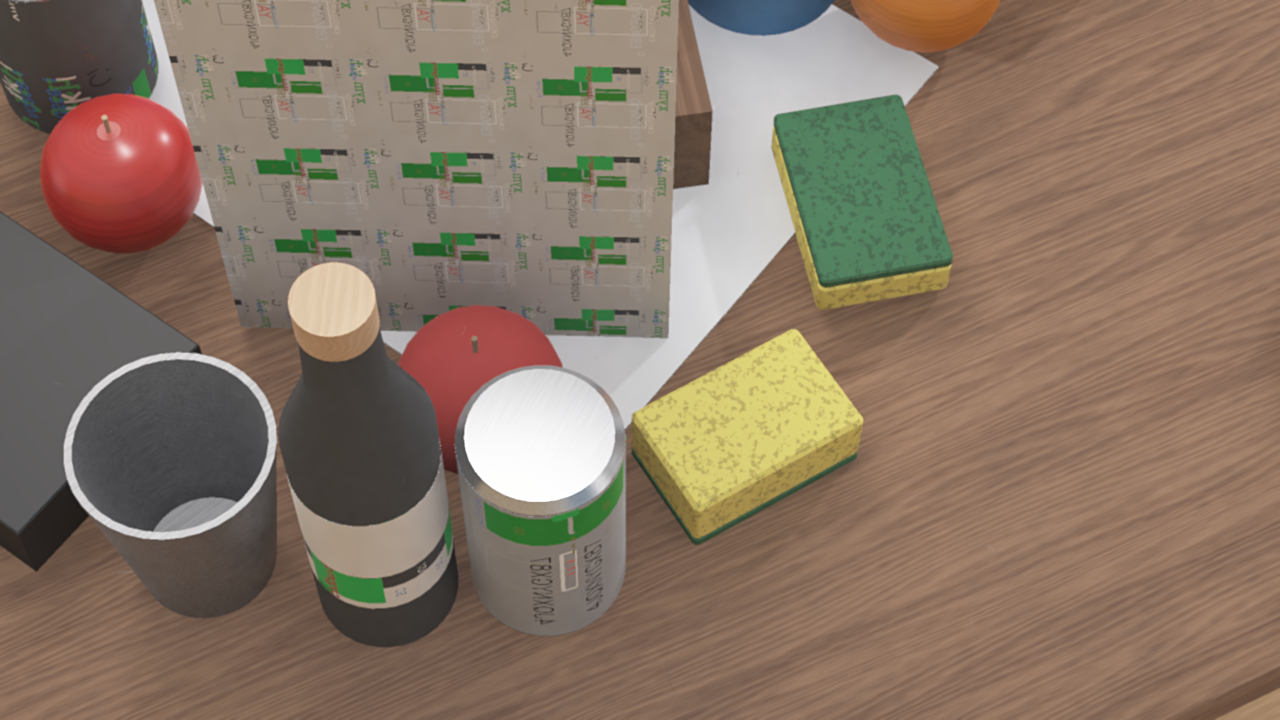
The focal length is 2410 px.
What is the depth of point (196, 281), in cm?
110.7
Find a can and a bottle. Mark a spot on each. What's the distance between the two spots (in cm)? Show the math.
Can: at (543, 498), depth: about 91.5 cm
Bottle: at (365, 468), depth: about 88.8 cm
Difference across the image: about 6.6 cm
Depth difference = 91.5 - 88.8 = 2.7 cm
Distance = sqrt(difference across the image^2 + depth difference^2) = sqrt(6.6^2 + 2.7^2) = 7.1 cm
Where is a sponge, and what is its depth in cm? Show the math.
Location: (745, 436)
Opposite edges: (654, 485), (837, 385)
Size in pixels = sqrt((837 - 654)^2 + (485 - 385)^2) = 209 px
Real size: about 9.0 cm
Distance = focal length * real size / size in pixels = 2410 * 9.0 / 209 = 103.8 cm
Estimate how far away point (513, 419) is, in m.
0.933
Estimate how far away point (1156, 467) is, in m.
1.061
